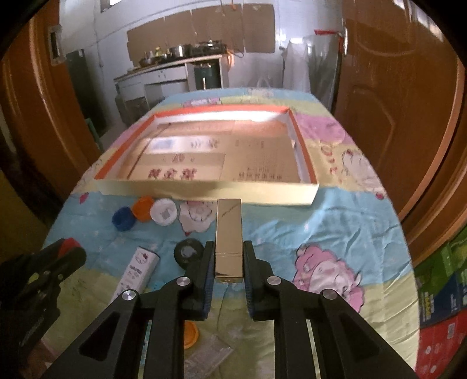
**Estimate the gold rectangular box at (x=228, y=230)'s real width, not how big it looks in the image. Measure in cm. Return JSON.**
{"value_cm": 1.8}

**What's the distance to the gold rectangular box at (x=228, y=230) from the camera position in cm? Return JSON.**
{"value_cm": 11.8}

